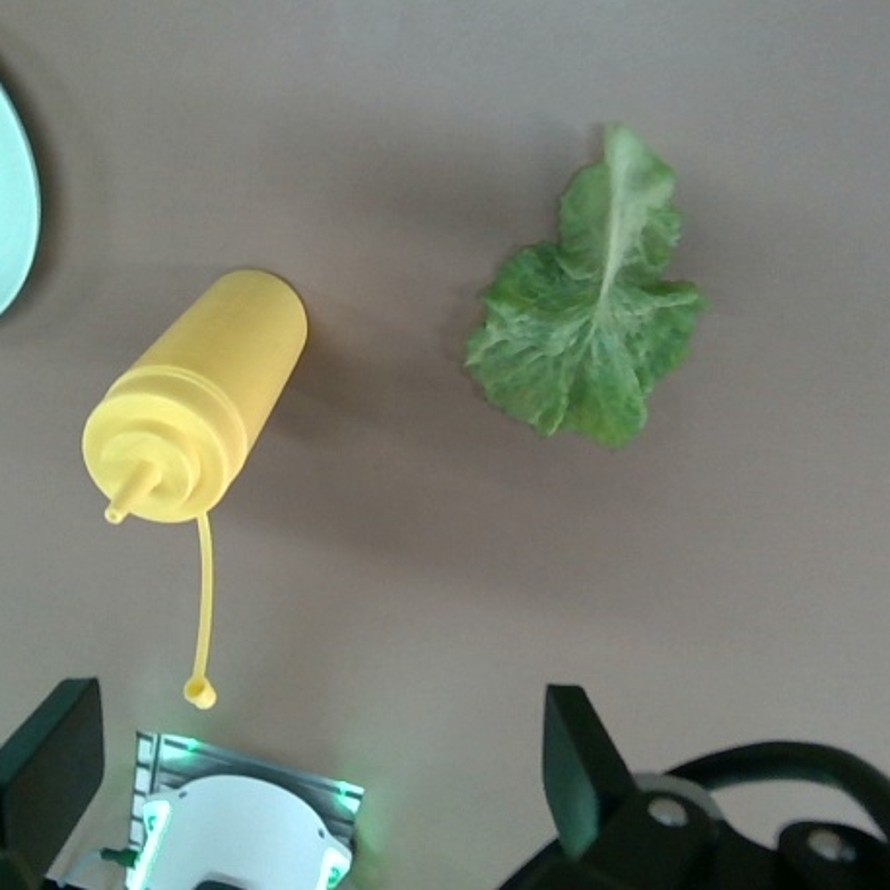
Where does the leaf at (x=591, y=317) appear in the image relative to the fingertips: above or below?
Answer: above
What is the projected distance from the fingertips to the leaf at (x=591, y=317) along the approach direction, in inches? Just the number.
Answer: 9.7
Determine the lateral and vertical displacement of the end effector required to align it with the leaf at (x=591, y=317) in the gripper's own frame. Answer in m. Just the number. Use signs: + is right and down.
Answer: (0.126, -0.090)
